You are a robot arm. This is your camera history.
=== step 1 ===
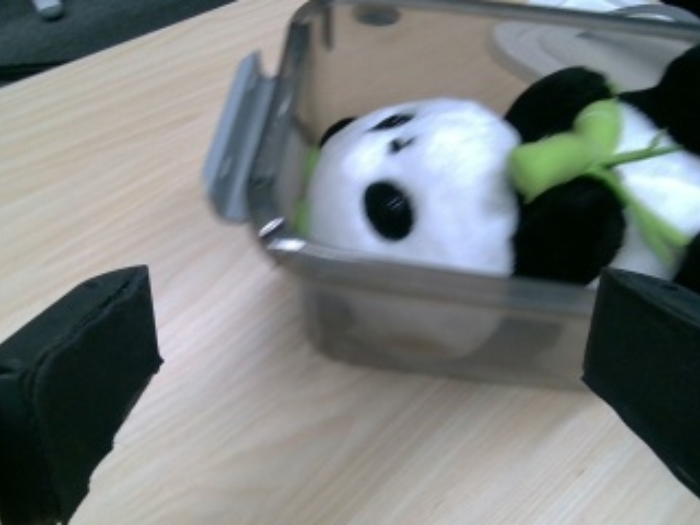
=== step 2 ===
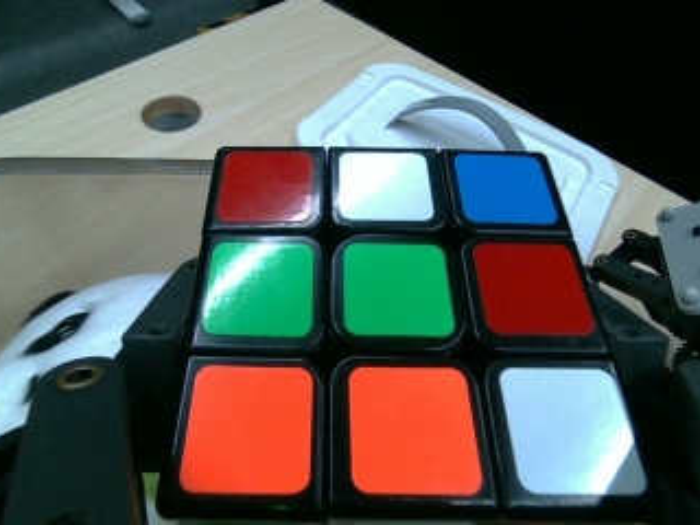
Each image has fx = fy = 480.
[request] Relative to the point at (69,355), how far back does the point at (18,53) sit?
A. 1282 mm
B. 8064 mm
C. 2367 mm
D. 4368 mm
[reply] A.
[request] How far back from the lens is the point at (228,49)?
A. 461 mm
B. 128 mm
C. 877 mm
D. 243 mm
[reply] A.
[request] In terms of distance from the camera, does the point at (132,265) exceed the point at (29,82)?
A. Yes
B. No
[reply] B.
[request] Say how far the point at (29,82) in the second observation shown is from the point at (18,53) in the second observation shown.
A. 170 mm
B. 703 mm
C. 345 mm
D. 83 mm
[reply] A.
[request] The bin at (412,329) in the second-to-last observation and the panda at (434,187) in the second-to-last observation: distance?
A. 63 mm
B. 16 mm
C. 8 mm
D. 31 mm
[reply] A.
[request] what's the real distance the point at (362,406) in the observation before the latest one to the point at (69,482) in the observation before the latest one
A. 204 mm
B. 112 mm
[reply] A.
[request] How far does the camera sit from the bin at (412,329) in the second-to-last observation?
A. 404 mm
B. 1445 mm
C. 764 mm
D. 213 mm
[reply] D.
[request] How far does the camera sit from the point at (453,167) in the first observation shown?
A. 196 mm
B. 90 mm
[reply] A.
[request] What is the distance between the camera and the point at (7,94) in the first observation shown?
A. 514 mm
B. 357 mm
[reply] B.
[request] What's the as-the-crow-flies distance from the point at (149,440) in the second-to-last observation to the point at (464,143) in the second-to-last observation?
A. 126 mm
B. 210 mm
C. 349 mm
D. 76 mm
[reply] B.
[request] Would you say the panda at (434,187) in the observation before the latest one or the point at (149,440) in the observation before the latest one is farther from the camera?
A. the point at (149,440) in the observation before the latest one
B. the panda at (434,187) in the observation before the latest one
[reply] A.
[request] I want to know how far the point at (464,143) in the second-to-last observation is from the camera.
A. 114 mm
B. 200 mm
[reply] B.
